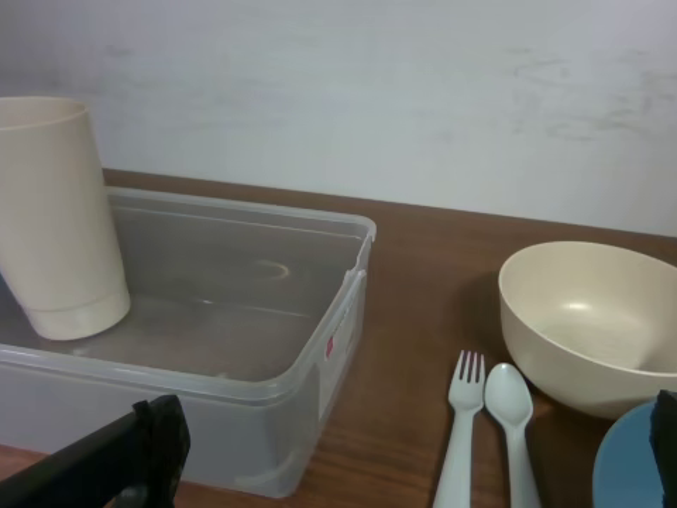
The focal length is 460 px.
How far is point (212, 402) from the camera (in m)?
0.209
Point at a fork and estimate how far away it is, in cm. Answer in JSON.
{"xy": [466, 387], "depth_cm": 32.9}
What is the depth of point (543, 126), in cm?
55.8
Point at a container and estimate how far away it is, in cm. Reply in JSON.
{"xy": [234, 337], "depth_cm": 37.4}
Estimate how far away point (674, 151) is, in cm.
54.3
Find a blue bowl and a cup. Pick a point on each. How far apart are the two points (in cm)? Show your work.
Blue bowl: at (626, 477), depth: about 22.7 cm
Cup: at (34, 199), depth: about 30.1 cm
Difference across the image: about 38.7 cm
Depth difference = 30.1 - 22.7 = 7.4 cm
Total distance = sqrt(difference across the image^2 + depth difference^2) = sqrt(38.7^2 + 7.4^2) = 39.4 cm
